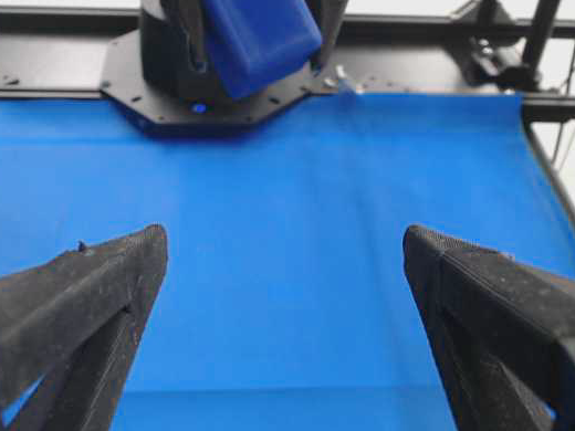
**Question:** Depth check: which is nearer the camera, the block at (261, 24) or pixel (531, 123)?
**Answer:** It looks like the block at (261, 24) is nearer.

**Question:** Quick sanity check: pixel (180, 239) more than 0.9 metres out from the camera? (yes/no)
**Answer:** no

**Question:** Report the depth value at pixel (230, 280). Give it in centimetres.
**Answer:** Approximately 52.0 centimetres.

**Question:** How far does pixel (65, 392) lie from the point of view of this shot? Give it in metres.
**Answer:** Close to 0.130 metres.

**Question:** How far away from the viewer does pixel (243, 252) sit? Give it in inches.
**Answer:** It's 21.4 inches away.

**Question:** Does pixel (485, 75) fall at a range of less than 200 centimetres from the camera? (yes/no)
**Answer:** yes

